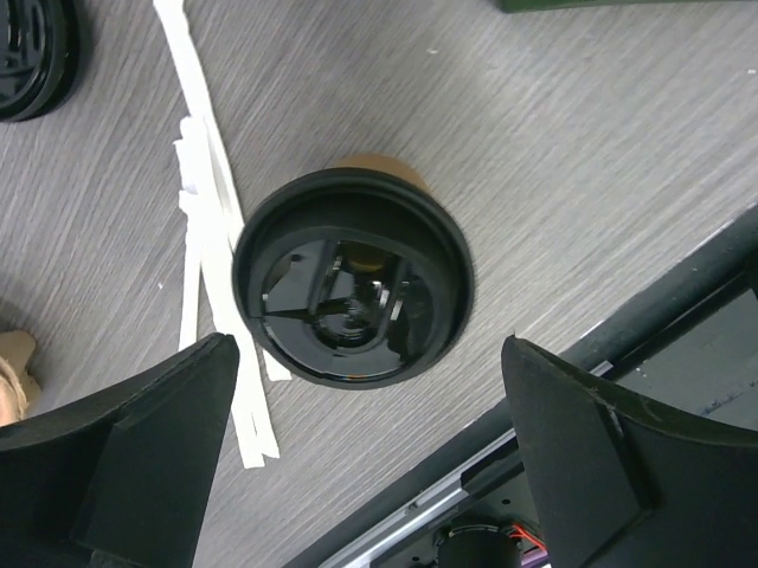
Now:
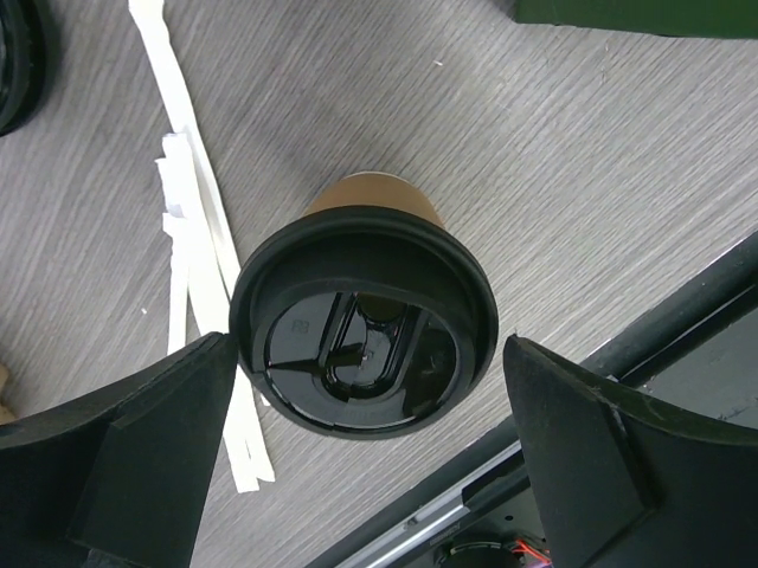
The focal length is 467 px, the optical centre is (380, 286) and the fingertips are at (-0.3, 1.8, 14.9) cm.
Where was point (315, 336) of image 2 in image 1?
[307, 285]
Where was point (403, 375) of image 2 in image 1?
[386, 324]
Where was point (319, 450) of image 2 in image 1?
[321, 427]
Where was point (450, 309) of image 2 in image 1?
[427, 258]
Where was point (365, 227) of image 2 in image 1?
[352, 184]
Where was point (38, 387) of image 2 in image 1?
[62, 358]
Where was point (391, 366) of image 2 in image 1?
[375, 315]
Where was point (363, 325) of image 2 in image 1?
[350, 279]
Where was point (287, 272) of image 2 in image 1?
[283, 223]
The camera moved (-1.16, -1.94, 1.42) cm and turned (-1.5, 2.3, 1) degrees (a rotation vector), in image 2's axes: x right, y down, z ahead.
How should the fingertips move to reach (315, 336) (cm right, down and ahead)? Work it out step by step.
Match in image 1: (307, 285)
Lens distortion: small
Corrected for the turn = (307, 285) rotated by (1.5, -2.3, -1) degrees = (288, 274)
Parallax in y = 274 − 336 = -62 px
Pixels from centre = 274 − 286 = -12 px
Depth = (focal length × move down − pixels from centre × move ahead) / parallax = (467 × (-1.94) − (-12) × 1.42) / (-62) = (-905.98 − (-17.04)) / (-62) = -888.94 / (-62) = 14.3 cm
Right of the camera = (x − centre x) × depth / focal length = (315 − 380) × 14.3 / 467 = -2.0 cm
Down from the camera = (y − centre y) × depth / focal length = (336 − 286) × 14.3 / 467 = 1.5 cm
Offset = (right, down, depth) − fingertips = (-2.0, 1.5, 14.3) − (-0.3, 1.8, 14.9) = (-1.7, -0.3, -0.6) cm
Would the fingertips close on that exact spot? yes
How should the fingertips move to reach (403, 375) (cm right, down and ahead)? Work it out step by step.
Match in image 1: (386, 324)
Lens distortion: small
Corrected for the turn = (386, 324) rotated by (1.5, -2.3, -1) degrees = (368, 312)
Parallax in y = 312 − 375 = -63 px
Pixels from centre = 312 − 286 = 26 px
Depth = (focal length × move down − pixels from centre × move ahead) / parallax = (467 × (-1.94) − 26 × 1.42) / (-63) = (-905.98 − 36.92) / (-63) = -942.9 / (-63) = 15.0 cm
Right of the camera = (x − centre x) × depth / focal length = (403 − 380) × 15.0 / 467 = 0.7 cm
Down from the camera = (y − centre y) × depth / focal length = (375 − 286) × 15.0 / 467 = 2.9 cm
Offset = (right, down, depth) − fingertips = (0.7, 2.9, 15.0) − (-0.3, 1.8, 14.9) = (1.0, 1.1, 0.1) cm
Would the fingertips close on that exact spot? yes
